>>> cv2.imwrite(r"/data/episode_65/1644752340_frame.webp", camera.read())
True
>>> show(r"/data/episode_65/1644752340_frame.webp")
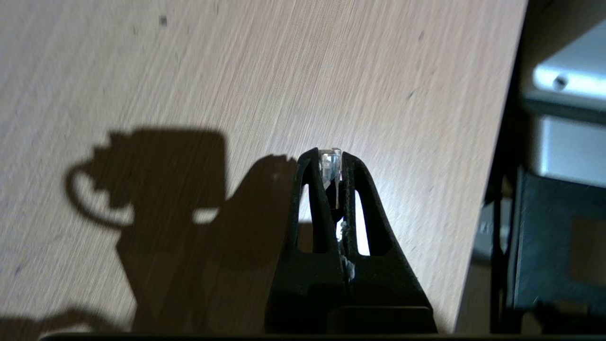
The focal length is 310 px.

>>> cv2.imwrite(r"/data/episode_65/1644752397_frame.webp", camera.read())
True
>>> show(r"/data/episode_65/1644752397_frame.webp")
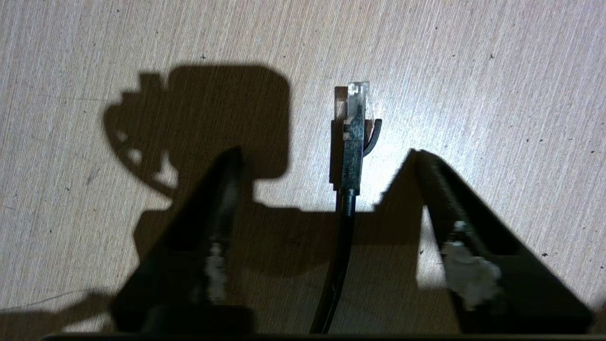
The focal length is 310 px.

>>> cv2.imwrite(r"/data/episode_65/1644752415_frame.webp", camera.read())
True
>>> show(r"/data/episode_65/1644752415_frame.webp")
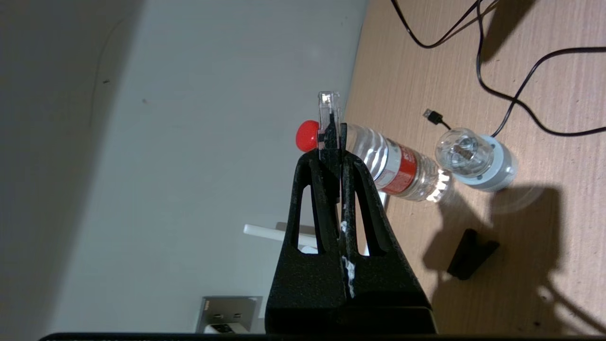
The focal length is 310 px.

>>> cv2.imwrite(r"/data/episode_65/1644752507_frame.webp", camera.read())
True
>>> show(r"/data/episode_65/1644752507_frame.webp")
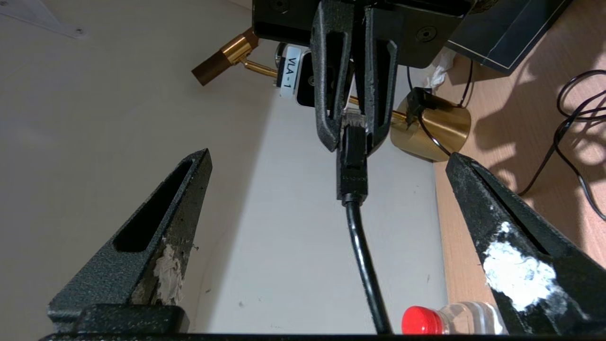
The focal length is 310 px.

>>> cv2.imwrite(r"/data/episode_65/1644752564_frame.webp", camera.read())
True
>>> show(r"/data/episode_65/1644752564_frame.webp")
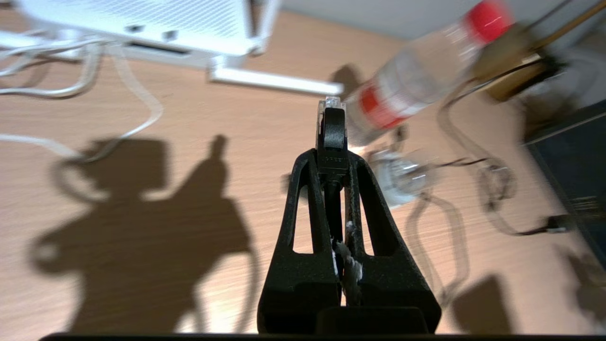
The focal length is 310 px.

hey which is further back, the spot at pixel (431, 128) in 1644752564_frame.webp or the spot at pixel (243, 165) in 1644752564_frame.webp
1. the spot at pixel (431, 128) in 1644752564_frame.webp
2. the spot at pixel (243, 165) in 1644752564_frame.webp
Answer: 1
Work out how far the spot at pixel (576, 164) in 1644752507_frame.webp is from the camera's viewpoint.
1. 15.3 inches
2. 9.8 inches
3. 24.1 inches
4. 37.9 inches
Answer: 1
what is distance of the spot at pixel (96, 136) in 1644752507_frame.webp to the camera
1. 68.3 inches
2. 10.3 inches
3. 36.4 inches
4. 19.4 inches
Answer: 4
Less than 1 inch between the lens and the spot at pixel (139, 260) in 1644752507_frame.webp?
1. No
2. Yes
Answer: 1
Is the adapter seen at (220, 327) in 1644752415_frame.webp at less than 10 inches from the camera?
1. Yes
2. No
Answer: 2
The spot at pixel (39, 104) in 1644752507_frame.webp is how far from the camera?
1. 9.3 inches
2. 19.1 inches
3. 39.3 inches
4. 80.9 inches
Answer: 2
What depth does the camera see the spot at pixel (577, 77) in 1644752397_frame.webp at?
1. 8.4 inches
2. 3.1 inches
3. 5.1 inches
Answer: 3
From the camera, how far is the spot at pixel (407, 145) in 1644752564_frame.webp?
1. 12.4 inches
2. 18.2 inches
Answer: 2
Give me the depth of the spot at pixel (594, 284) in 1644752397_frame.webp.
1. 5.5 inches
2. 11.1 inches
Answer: 1
